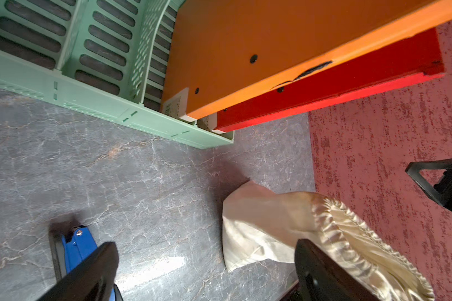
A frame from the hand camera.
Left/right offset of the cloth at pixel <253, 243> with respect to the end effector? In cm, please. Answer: 7.8 to the right
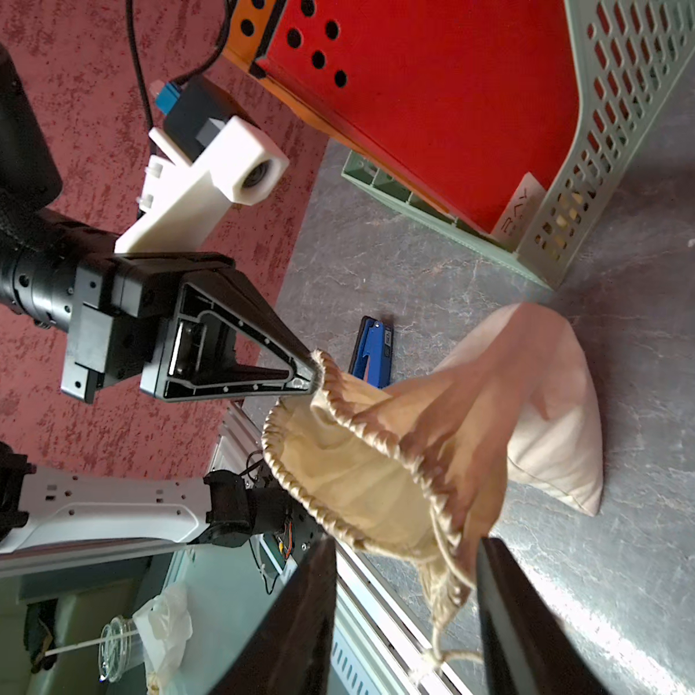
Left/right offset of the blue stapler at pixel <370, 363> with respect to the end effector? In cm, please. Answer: 4.4 to the left
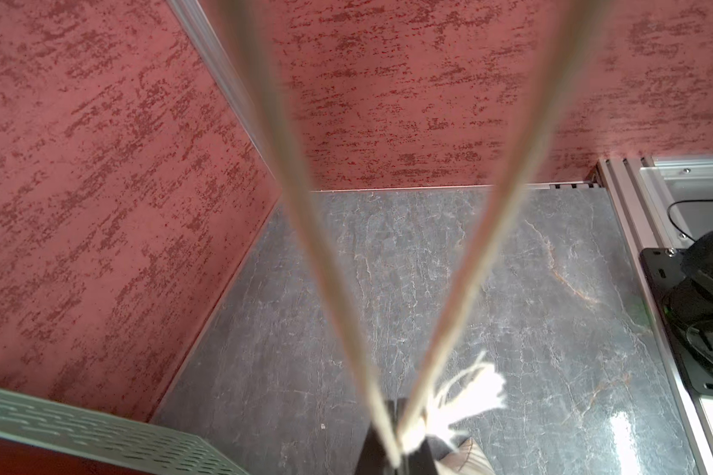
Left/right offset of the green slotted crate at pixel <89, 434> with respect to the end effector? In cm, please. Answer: 26.9 to the left
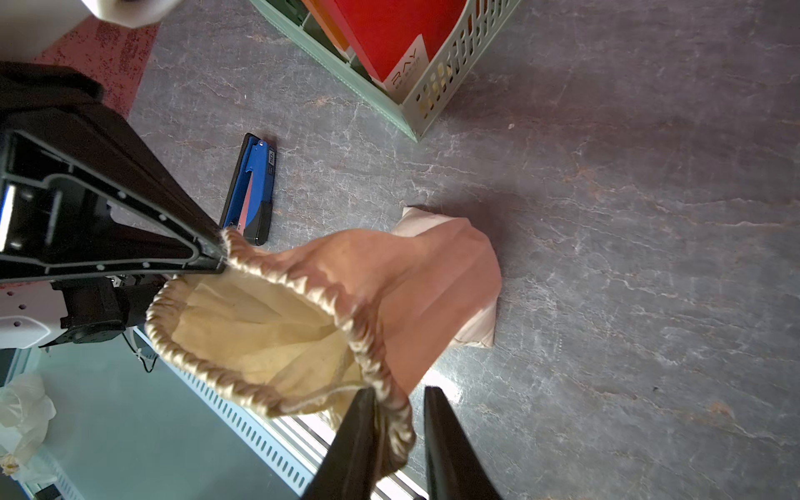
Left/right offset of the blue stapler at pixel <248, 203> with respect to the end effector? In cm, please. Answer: 22.3 to the left
